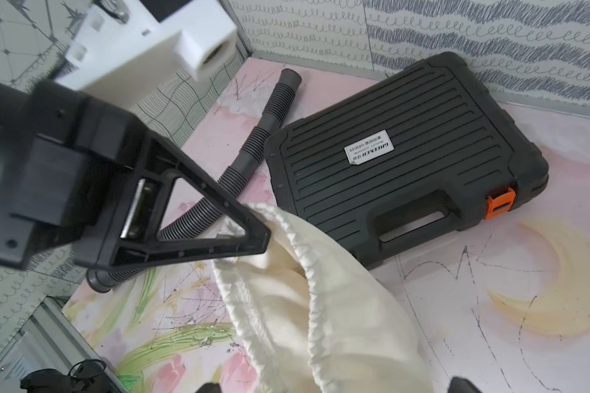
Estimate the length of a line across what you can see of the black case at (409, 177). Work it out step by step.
True span ~ 26.9 cm
Opposite edges: (366, 89), (438, 236)
Apparent span = sqrt((438 - 366)**2 + (236 - 89)**2) = 164 px
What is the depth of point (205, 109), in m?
0.786
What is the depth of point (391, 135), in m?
0.453
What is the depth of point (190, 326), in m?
0.501
